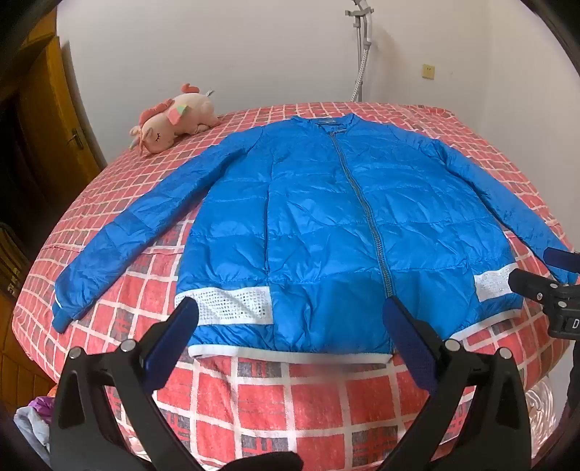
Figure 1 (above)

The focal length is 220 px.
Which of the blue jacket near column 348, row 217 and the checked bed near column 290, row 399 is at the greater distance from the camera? blue jacket
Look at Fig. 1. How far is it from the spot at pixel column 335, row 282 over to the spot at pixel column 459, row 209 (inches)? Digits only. 8.9
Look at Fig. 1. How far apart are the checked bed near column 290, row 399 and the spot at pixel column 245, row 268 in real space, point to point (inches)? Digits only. 5.4
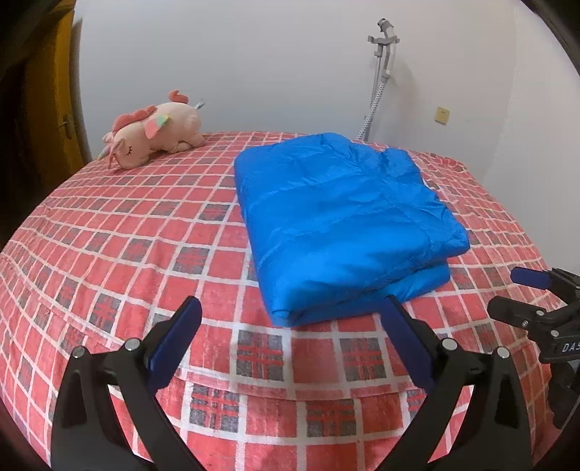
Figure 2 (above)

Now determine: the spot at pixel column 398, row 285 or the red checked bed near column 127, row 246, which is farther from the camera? red checked bed near column 127, row 246
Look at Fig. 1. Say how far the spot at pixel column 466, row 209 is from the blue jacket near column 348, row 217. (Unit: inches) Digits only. 7.7
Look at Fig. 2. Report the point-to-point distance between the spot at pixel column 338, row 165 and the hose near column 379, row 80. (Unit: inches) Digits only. 31.8
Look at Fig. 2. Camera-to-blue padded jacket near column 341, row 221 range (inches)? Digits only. 7.5
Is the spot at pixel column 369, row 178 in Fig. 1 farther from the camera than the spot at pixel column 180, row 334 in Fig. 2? yes
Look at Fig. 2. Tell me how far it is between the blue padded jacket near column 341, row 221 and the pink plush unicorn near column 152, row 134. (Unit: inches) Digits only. 20.6
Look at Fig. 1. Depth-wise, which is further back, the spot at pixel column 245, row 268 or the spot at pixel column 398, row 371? spot at pixel column 245, row 268
